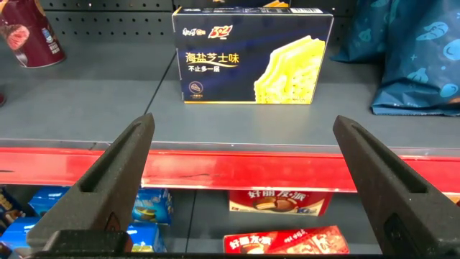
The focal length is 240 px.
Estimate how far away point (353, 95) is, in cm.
32.0
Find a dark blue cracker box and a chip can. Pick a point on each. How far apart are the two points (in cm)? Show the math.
Dark blue cracker box: at (251, 56), depth ≈ 26.6 cm
Chip can: at (32, 36), depth ≈ 36.1 cm
Gap across the image ≈ 33.5 cm
Depth gap = 36.1 - 26.6 = 9.5 cm
Distance = √(gap across the image² + depth gap²) = √(33.5² + 9.5²) = 34.8 cm
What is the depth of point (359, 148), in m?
0.101
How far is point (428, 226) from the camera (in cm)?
6.5
